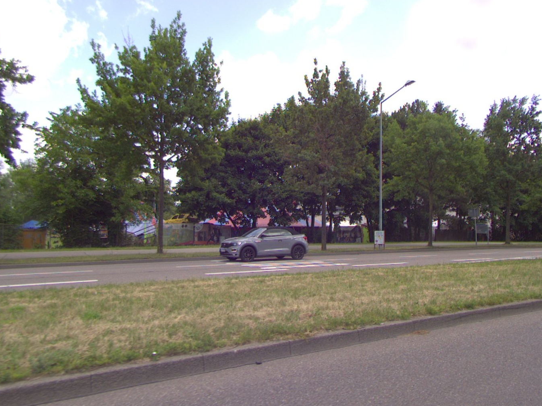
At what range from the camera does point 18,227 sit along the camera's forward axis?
28.1 meters

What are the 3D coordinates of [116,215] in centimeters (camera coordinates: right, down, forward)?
(-1036, 80, 2630)

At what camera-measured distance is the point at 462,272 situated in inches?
392

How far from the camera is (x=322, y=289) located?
7.19m

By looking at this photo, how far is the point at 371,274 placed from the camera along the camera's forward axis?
30.3 ft

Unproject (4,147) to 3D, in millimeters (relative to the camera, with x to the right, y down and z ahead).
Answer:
(-11075, -2196, 16370)

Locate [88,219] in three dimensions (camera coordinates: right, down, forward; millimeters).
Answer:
(-13313, 1135, 28582)

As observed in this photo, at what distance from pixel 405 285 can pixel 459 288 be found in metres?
0.91

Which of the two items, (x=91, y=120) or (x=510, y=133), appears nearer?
(x=91, y=120)

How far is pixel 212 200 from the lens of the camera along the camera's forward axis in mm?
30946

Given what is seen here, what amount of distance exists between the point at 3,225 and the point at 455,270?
27.4m

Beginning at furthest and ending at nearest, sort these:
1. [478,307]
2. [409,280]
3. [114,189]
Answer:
[114,189] > [409,280] > [478,307]

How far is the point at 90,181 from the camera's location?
2494cm

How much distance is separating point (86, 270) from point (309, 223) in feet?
114

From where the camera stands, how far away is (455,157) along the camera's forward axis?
87.4ft

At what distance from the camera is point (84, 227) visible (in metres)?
28.0

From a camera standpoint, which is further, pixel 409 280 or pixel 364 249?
pixel 364 249

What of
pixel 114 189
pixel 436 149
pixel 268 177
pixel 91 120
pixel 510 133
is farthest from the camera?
pixel 510 133

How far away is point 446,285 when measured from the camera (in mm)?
7368

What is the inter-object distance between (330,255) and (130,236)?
57.9 feet

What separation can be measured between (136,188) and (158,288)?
2132 cm

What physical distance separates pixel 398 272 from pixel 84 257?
12700mm

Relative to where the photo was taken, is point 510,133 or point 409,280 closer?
point 409,280
